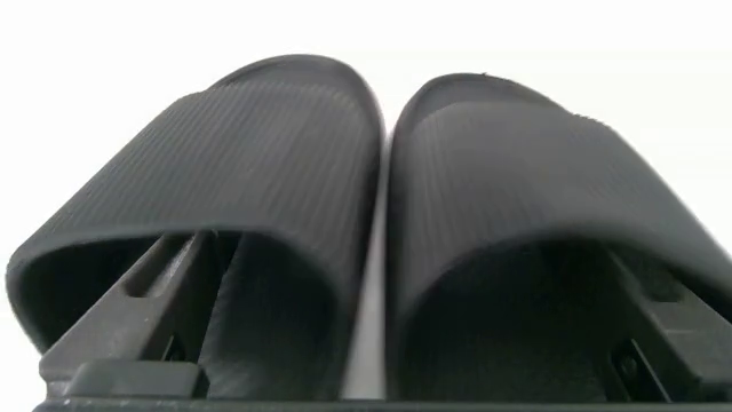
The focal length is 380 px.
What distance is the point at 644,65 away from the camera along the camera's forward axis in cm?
22.7

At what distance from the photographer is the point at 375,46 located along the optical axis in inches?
9.68

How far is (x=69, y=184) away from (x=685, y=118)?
1.126 ft

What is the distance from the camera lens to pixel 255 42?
0.247 m

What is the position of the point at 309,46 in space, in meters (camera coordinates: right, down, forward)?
(-0.035, -0.105, 0.247)

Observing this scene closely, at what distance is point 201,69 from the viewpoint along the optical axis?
237mm

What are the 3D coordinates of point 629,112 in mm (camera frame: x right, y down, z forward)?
(156, -54, 218)

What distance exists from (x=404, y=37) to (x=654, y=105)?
0.507 ft

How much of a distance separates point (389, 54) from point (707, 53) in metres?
0.191

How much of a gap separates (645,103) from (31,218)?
342mm

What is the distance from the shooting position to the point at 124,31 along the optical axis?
0.824 feet

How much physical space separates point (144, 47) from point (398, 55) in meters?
0.167

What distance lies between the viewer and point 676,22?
8.46 inches

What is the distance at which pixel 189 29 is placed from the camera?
0.246m

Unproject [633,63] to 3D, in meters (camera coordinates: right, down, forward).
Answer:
(0.165, -0.087, 0.228)

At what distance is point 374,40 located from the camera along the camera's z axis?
0.800 ft

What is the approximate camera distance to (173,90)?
22.9 centimetres

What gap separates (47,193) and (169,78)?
94mm
